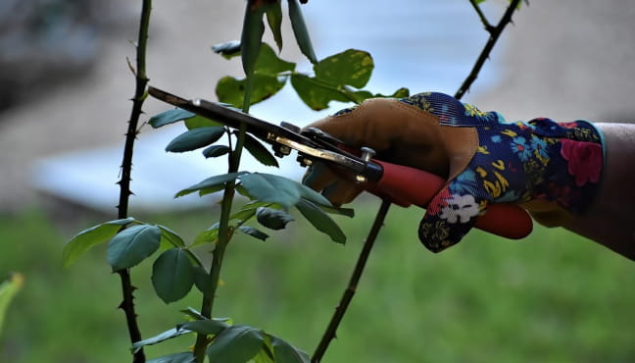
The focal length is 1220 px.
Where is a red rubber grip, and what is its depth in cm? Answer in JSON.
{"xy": [430, 183], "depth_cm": 66.0}
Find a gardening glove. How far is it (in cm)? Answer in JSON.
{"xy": [468, 161], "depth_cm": 65.7}
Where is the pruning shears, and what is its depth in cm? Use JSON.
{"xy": [354, 163], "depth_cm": 64.0}
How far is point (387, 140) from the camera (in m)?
0.687
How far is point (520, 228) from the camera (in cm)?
67.7
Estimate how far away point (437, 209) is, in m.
0.643
